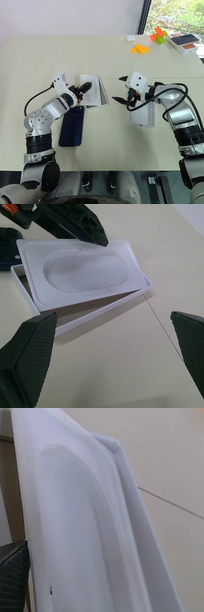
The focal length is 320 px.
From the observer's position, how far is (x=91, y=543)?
155 mm

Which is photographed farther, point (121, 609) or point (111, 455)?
point (111, 455)

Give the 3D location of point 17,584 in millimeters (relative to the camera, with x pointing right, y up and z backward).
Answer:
(-23, -20, -85)

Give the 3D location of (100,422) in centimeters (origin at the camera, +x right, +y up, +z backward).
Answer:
(-0.1, 5.9, -21.9)

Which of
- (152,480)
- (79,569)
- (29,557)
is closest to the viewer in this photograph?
(29,557)

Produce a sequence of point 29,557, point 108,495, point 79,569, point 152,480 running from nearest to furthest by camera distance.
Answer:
point 29,557
point 79,569
point 108,495
point 152,480

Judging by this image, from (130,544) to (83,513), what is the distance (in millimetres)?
33

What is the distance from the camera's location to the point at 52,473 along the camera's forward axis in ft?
0.50

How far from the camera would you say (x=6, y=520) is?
0.368ft

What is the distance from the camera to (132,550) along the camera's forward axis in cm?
17.4

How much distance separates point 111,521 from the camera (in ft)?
0.57

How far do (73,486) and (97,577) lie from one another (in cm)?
4.7

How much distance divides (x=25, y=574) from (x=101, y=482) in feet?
0.31

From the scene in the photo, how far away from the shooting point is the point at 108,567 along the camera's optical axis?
0.514ft

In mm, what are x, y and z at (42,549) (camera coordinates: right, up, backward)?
(-23, -15, -120)

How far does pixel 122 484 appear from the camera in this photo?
0.20m

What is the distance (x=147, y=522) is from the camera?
7.37 inches

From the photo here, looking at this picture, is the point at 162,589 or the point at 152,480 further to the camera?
the point at 152,480

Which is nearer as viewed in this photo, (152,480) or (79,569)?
(79,569)

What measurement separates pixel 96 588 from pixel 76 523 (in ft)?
0.10

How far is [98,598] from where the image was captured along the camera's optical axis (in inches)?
5.56

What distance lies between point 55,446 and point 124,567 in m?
0.07

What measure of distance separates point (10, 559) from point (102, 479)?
108mm
